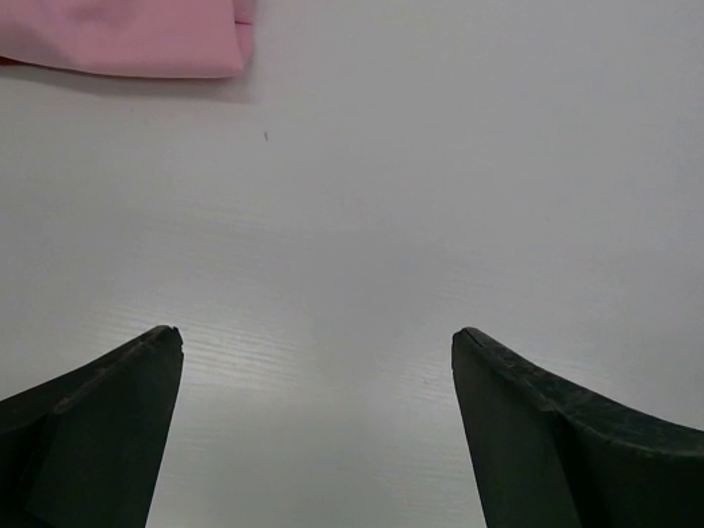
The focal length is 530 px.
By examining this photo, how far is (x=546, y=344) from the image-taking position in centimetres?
36.3

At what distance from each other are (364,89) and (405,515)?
0.294m

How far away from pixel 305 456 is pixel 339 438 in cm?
2.3

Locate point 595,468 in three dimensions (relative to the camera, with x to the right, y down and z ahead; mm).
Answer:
(32, 27, 69)

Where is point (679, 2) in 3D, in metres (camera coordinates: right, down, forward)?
(0.281, -0.225, 0.463)

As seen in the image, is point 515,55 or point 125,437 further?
point 515,55

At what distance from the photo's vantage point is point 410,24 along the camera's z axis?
41.3 centimetres

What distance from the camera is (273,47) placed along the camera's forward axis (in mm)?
389

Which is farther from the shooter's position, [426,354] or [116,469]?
[426,354]

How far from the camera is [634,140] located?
41.8 centimetres

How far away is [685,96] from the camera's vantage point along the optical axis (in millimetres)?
437

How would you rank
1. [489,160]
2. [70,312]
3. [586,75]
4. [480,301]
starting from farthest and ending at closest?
[586,75], [489,160], [480,301], [70,312]

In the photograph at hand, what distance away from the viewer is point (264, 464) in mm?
316

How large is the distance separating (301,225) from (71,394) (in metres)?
0.270

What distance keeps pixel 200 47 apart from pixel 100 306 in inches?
6.96

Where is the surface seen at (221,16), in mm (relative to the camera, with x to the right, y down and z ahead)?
(-84, -159, 339)

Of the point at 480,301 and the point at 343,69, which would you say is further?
the point at 343,69

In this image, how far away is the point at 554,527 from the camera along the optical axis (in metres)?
0.082

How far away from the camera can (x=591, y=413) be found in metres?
0.085

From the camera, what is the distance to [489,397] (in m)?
0.117

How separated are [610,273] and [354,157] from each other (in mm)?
204

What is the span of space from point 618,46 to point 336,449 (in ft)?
1.280

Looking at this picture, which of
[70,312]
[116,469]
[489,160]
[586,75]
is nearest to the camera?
[116,469]
